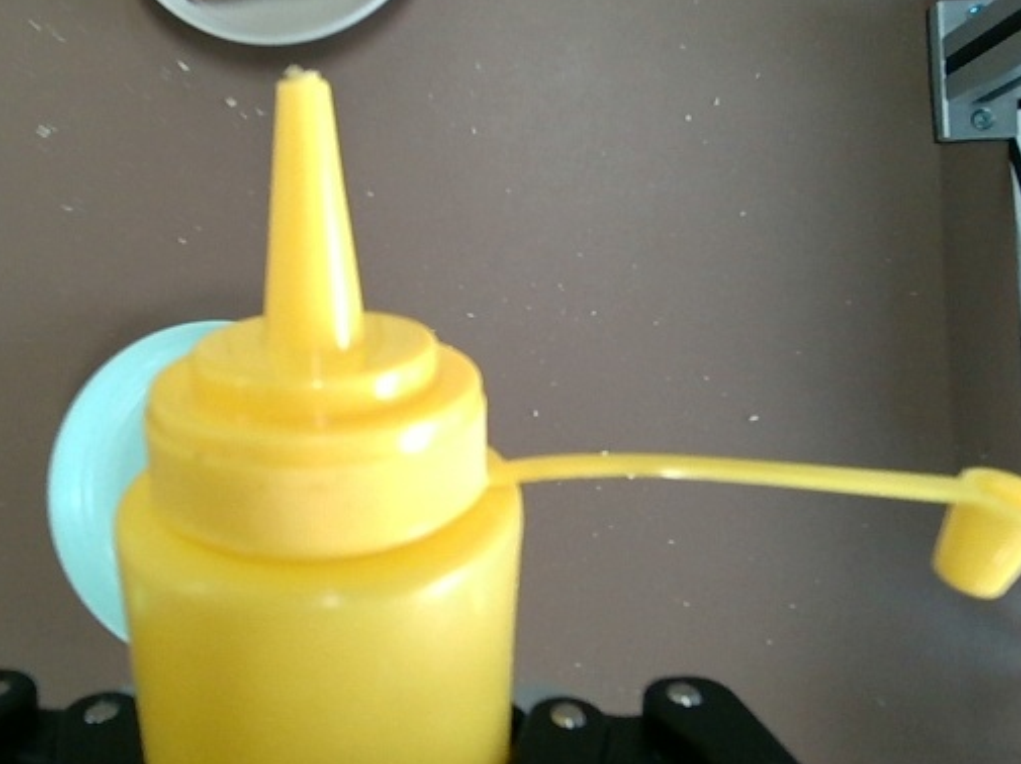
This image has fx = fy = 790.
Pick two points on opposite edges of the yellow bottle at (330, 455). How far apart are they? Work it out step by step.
Real span ≈ 3.7 cm
Opposite edges: (148, 455), (488, 455)
Span in the image = 488 - 148 = 340 px
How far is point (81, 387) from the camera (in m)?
0.476
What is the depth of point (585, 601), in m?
0.454
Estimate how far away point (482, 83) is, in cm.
46.6
